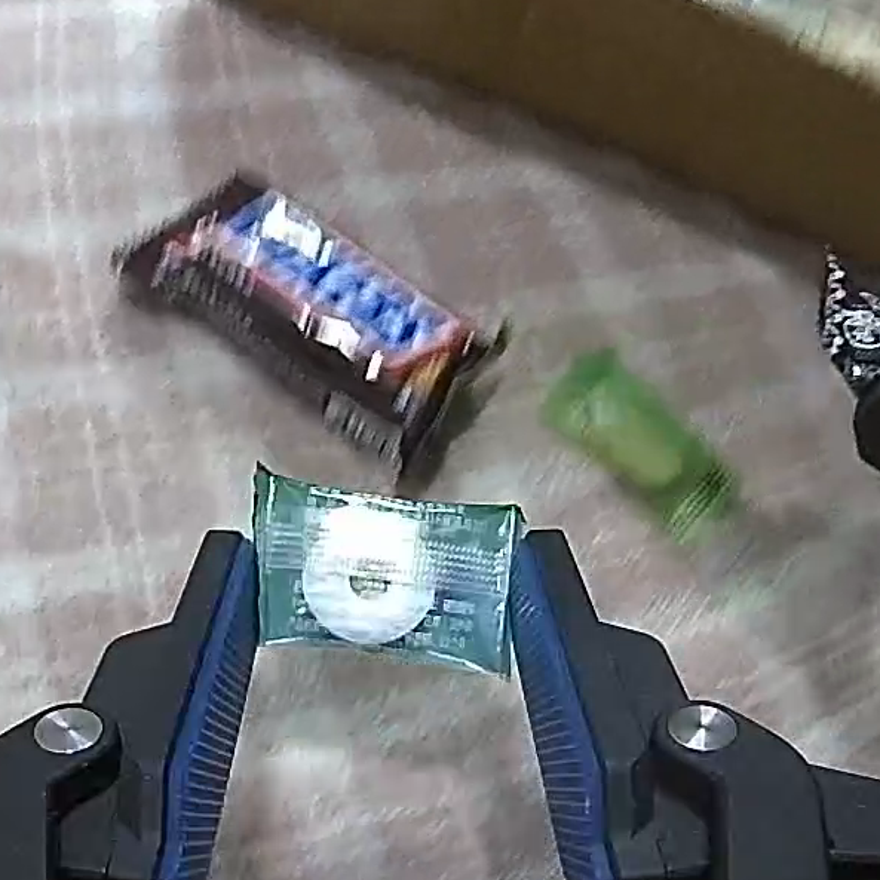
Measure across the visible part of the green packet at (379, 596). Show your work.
Physical size ≈ 2.1 cm
Endpoints: (372, 650), (393, 498)
Size in pixels = √((393 - 372)² + (650 - 498)²) = 153 px
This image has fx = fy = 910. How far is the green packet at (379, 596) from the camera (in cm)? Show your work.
Distance from the camera = focal length · physical size / size in pixels = 910 · 2.1 / 153 = 12.5 cm
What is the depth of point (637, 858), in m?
0.064
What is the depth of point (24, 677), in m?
0.143
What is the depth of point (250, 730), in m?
0.148
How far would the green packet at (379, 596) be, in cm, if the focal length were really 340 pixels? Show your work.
Distance from the camera = focal length · physical size / size in pixels = 340 · 2.1 / 153 = 4.7 cm
